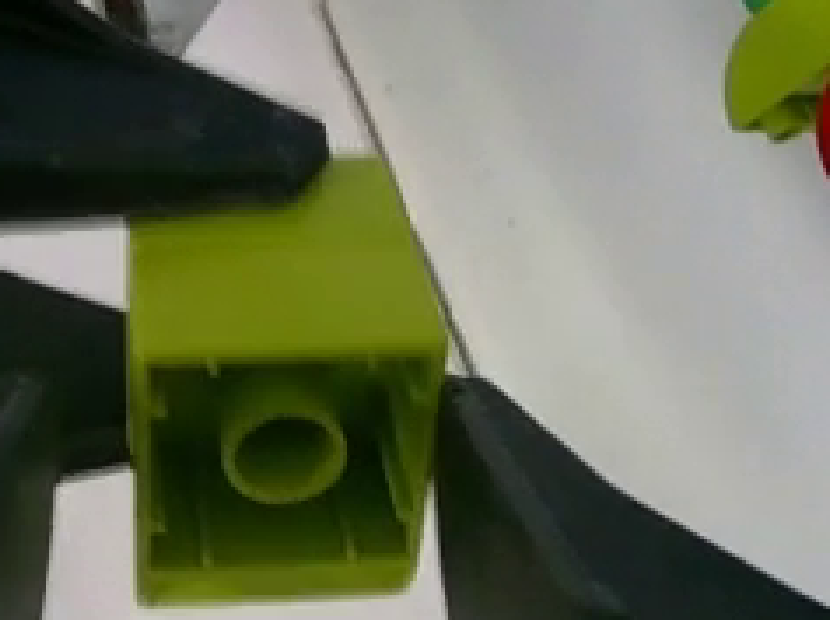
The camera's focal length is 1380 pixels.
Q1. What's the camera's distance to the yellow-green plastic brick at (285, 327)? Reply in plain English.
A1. About 13.7 centimeters from the camera.

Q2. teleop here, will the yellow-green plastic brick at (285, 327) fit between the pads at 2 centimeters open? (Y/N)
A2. N

